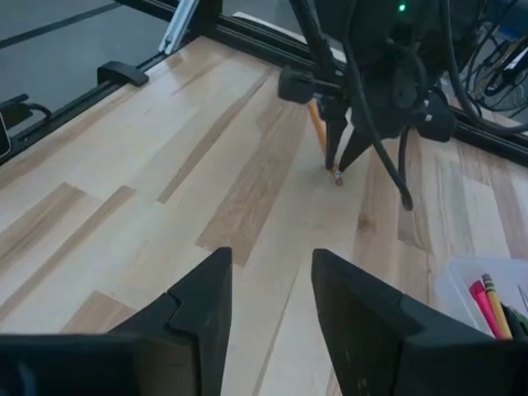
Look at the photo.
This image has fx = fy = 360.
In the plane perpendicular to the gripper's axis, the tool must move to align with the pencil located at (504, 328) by 0.21 m to the right and 0.15 m down.
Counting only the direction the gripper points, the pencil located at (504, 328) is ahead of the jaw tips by 0.14 m.
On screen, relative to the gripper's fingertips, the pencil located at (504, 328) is lower.
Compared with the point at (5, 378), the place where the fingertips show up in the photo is higher.
